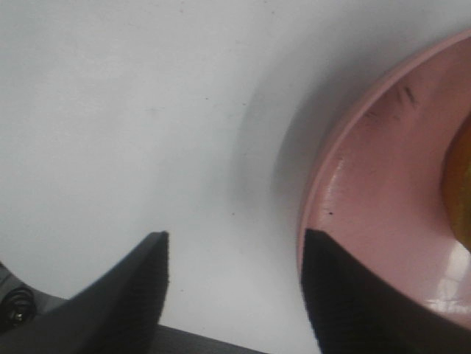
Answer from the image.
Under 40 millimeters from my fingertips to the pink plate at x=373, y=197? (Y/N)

N

